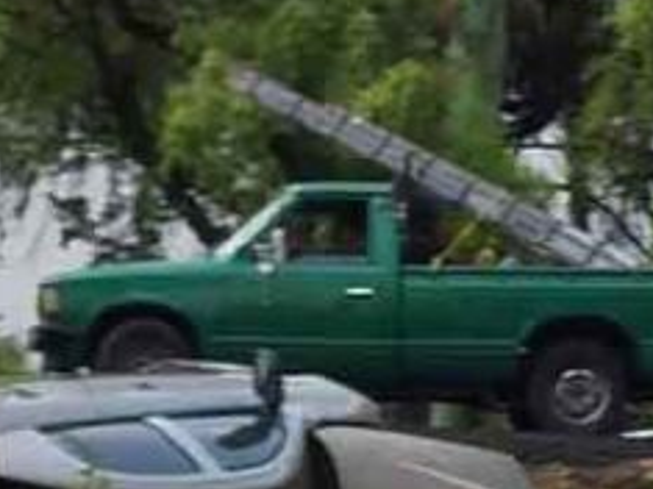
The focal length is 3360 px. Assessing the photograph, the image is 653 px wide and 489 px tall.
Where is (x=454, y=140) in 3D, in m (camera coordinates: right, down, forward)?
(1.06, -0.86, 27.85)

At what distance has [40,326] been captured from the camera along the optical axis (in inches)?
866

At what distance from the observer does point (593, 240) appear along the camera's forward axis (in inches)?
1039

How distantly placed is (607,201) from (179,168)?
369 cm

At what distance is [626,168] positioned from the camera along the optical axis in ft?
92.9

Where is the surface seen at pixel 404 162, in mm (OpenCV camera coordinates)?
(595, -628, 25752)

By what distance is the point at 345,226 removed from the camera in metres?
22.1

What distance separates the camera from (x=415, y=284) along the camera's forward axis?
21941 millimetres

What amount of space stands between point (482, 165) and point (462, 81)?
1.21 metres

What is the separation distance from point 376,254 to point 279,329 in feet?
2.79

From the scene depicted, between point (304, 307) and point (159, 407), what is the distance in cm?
1015

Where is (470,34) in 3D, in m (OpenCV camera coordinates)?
(1.29, -1.88, 30.09)

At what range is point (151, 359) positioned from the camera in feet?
70.4

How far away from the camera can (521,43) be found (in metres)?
35.2

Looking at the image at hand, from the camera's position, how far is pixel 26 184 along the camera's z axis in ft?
100

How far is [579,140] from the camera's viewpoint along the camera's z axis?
1137 inches

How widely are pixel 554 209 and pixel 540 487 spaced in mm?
12021

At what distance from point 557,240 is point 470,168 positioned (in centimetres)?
277
